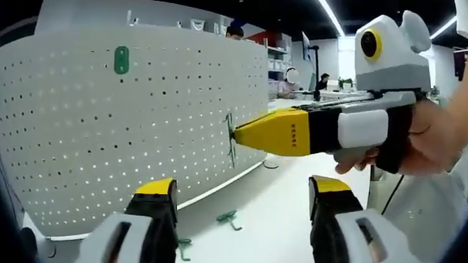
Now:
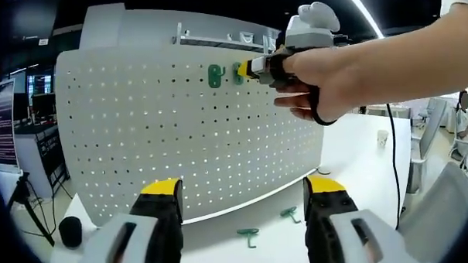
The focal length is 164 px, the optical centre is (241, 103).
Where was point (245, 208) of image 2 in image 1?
[179, 212]
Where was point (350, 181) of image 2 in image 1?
[302, 176]
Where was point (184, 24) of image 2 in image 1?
[134, 12]
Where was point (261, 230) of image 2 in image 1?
[197, 239]
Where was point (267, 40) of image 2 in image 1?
[218, 28]
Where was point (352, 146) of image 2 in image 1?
hidden
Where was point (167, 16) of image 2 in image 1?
[119, 4]
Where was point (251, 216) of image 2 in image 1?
[185, 221]
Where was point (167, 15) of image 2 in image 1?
[119, 2]
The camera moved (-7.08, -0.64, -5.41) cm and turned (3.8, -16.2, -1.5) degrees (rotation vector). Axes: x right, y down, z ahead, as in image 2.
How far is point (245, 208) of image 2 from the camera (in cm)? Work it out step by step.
Same point in image 1: (179, 212)
Lens distortion: too large to triangulate
Depth ≈ 34.9 cm
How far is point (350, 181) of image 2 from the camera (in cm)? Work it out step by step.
Same point in image 1: (302, 176)
Lens distortion: too large to triangulate
Depth ≈ 39.6 cm
